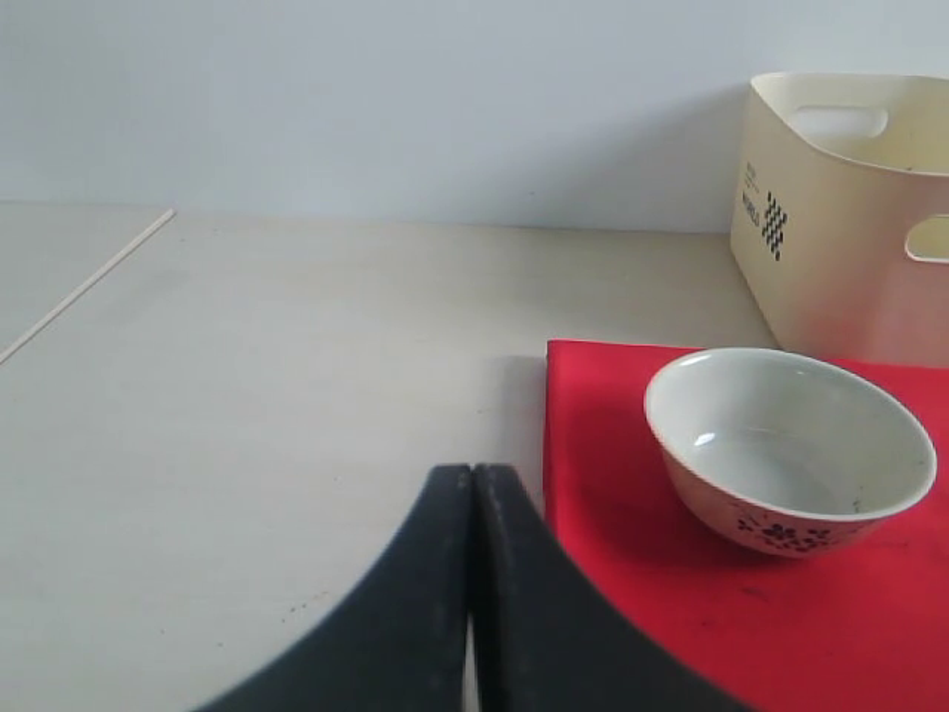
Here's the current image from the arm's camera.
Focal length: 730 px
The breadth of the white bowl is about 8.7 cm.
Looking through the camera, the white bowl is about 30.3 cm away.
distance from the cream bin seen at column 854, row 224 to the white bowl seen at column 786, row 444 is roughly 10.9 cm
